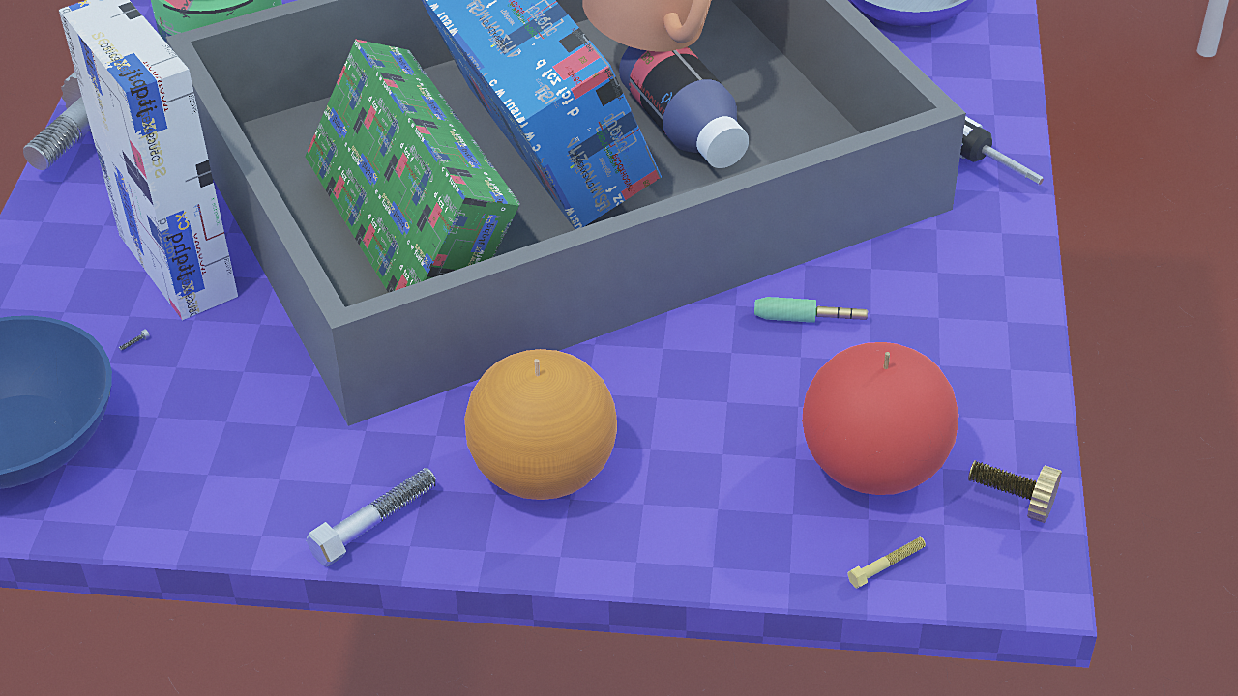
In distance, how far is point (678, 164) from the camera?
1196 millimetres

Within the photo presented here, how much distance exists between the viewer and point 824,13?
3.958 ft

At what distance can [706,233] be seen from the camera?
1075mm

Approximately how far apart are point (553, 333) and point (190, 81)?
244 millimetres

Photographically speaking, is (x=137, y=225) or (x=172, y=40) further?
(x=172, y=40)

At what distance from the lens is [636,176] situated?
3.754 feet

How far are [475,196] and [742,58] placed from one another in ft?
1.026

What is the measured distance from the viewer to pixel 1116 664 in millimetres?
2047

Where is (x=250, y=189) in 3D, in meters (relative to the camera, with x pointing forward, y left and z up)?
(1.081, 0.213, 0.091)

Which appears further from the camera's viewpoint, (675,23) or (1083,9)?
(1083,9)

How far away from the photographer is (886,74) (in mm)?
1159

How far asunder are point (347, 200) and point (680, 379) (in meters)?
0.236

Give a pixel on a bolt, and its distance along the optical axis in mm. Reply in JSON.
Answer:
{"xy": [884, 563], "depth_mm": 956}

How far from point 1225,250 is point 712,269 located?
1623 millimetres

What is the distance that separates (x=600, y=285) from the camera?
1062 mm

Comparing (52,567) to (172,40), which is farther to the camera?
(172,40)

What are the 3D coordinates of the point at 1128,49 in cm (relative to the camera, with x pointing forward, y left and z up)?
(285.9, -77.7, 45.5)

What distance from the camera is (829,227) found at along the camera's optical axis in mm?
1122
